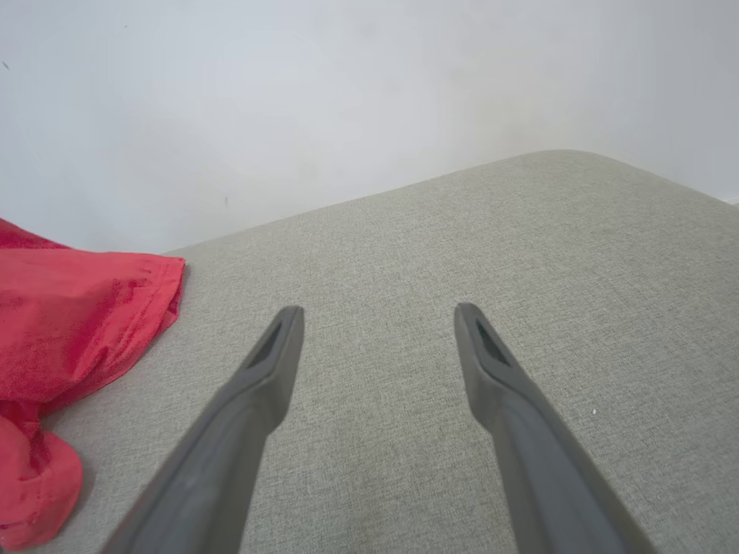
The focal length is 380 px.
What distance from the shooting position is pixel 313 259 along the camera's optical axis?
1.071 feet

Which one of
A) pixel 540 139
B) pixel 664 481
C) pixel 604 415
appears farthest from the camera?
pixel 540 139

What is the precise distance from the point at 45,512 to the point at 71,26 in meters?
0.57

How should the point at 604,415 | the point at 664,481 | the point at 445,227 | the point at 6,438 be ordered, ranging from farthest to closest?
the point at 445,227, the point at 6,438, the point at 604,415, the point at 664,481

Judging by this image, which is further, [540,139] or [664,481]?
[540,139]

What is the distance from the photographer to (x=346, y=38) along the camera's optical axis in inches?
20.46

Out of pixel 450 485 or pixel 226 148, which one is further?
pixel 226 148

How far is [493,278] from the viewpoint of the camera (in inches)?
9.78

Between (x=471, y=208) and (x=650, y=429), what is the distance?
0.24 metres

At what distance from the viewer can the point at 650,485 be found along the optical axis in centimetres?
13.1

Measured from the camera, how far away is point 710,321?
0.599 ft

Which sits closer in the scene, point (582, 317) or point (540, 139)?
point (582, 317)

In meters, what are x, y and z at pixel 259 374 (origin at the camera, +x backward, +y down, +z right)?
(-0.083, 0.022, -0.024)

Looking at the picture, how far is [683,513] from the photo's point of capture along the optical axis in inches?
4.75

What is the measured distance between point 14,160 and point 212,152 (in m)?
0.27

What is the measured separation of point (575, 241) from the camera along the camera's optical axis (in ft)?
0.87

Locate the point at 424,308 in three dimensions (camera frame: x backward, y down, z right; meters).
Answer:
(-0.238, 0.021, 0.035)

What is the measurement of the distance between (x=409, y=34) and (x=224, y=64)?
0.25 meters

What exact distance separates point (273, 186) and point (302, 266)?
31.9 cm

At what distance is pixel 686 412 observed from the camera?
0.15m

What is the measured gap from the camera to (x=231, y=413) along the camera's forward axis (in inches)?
2.86

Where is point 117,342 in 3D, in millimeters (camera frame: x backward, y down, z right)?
(-258, 44, -171)

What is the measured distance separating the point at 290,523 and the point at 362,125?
0.53 meters
